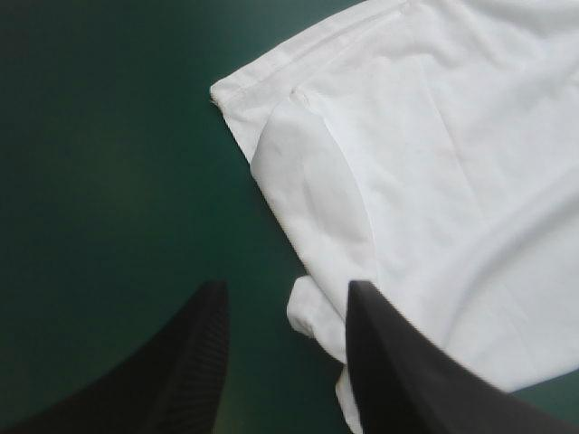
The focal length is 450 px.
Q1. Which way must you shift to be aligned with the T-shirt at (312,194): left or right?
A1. right

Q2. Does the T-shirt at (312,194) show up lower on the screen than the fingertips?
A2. no

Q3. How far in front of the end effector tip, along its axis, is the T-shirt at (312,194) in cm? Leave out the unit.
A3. 20.8

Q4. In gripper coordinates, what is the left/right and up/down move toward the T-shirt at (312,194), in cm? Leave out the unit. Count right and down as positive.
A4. (2.0, 4.5)

